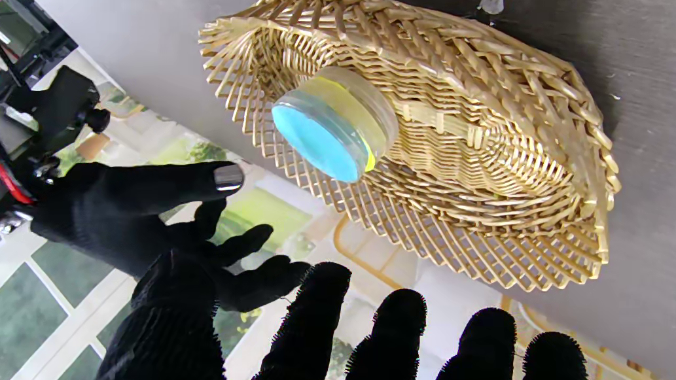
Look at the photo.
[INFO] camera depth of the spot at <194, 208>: 0.711 meters
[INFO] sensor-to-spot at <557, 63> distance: 0.181 meters
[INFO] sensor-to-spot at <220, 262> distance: 0.277 meters
